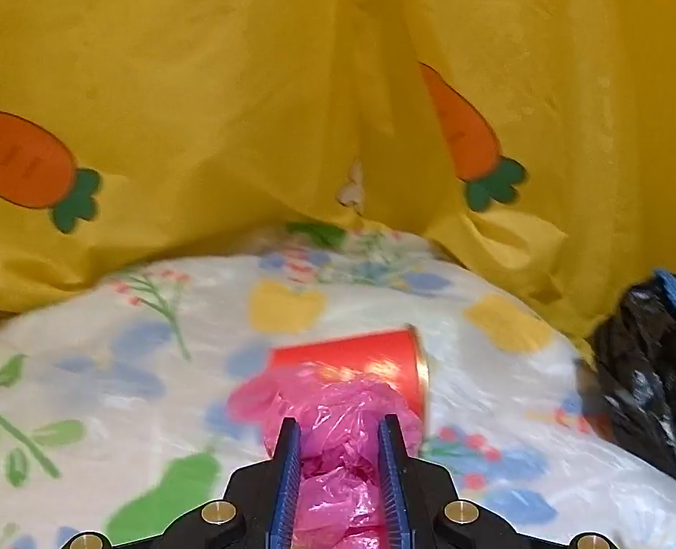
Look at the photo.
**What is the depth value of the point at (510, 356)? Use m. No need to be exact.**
0.31 m

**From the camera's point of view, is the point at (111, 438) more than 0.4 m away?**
no

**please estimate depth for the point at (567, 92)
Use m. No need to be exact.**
0.34 m

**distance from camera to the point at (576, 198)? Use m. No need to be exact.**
0.39 m

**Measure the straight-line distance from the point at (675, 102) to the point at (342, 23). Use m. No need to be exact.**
0.32 m

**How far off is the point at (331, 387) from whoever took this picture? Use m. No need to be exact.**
0.14 m

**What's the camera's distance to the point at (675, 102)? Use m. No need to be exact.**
0.31 m

